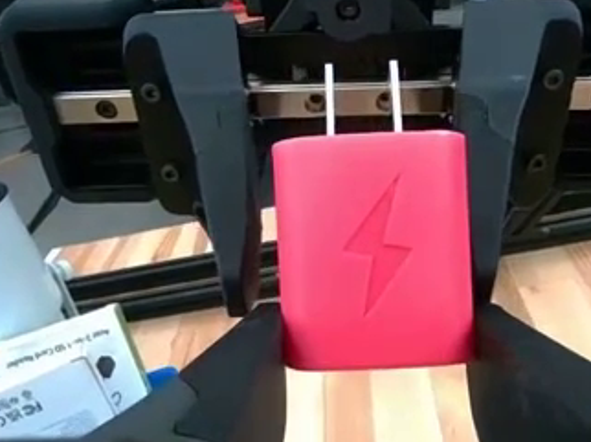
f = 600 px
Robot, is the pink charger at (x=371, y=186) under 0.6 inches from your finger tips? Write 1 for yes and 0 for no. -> 0
